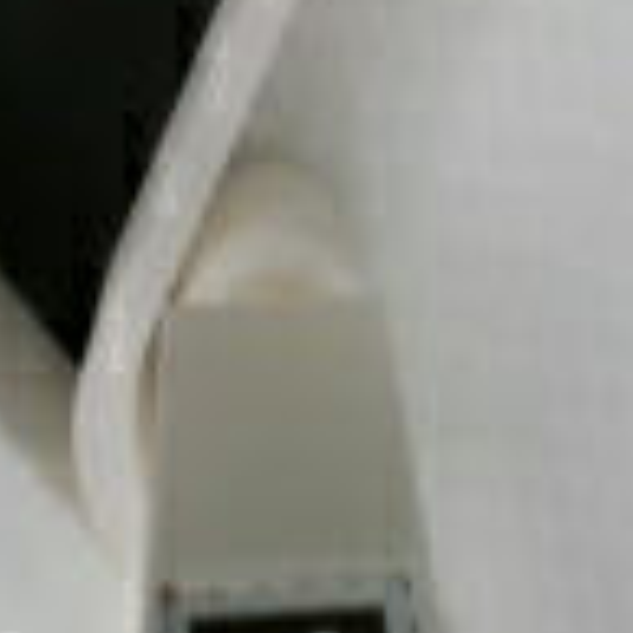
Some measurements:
Report the depth value at the surface at x=538, y=336.
1: 0.187 meters
2: 0.093 meters
-> 1
Report the depth value at the surface at x=512, y=172.
1: 0.338 meters
2: 0.053 meters
3: 0.098 meters
4: 0.182 meters
-> 4
Report the depth value at the surface at x=146, y=407.
1: 0.221 meters
2: 0.156 meters
3: 0.314 meters
-> 2
Report the depth value at the surface at x=466, y=623.
1: 0.197 meters
2: 0.313 meters
3: 0.124 meters
-> 1
Report the depth value at the surface at x=388, y=277.
1: 0.085 meters
2: 0.395 meters
3: 0.183 meters
-> 3
